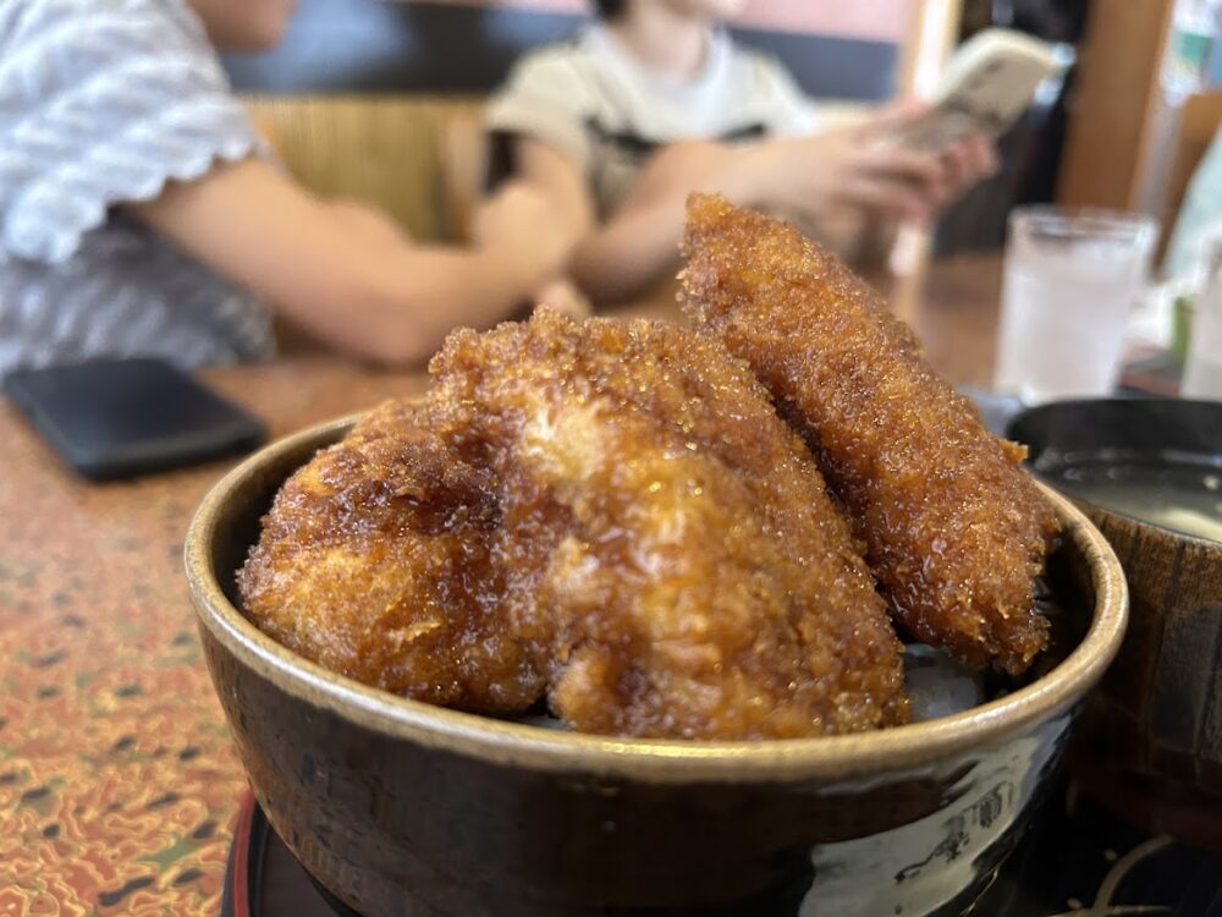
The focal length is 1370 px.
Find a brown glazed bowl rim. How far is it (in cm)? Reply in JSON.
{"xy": [647, 751], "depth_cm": 24.1}
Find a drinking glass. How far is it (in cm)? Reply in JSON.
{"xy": [1069, 300], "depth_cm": 60.5}
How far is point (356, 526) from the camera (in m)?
0.30
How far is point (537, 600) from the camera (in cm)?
26.6
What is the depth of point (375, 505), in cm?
29.9
